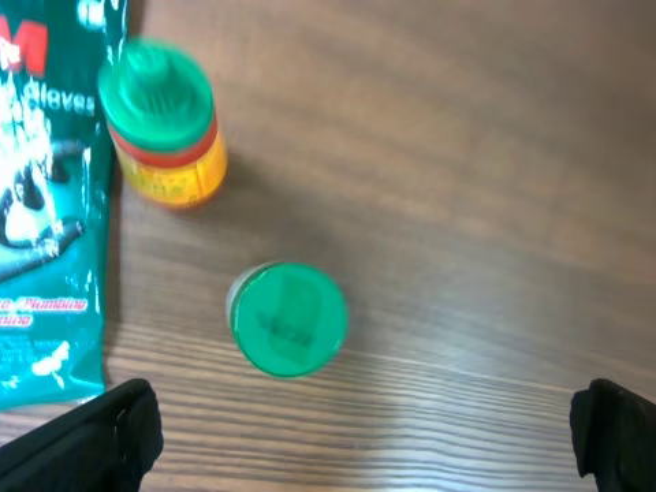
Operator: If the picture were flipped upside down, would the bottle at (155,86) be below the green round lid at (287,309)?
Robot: yes
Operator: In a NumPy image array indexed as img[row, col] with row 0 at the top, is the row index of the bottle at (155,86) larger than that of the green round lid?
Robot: no
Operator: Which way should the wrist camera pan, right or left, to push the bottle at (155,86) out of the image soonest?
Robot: right
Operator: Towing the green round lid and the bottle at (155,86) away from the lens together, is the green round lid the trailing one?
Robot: no
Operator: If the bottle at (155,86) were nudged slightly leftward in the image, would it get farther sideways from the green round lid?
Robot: yes
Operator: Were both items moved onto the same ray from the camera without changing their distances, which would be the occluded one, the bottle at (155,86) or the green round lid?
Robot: the green round lid
